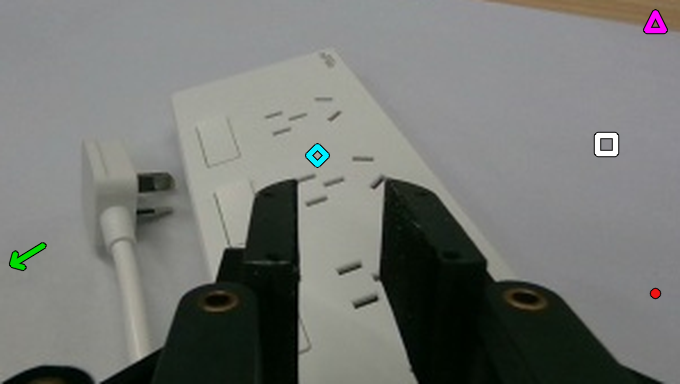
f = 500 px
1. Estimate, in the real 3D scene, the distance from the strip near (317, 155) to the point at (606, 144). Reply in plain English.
Just about 4.9 inches.
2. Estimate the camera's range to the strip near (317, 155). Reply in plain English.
Roughly 7.5 inches.
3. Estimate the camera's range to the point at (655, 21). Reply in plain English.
Estimated at 12.5 inches.
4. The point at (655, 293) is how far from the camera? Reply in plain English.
It's about 6.6 inches away.
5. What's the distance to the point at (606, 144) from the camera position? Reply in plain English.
The depth is 8.6 inches.
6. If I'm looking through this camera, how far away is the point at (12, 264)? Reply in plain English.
Somewhere near 7.7 inches.
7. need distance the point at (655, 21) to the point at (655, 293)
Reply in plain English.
~8.8 inches
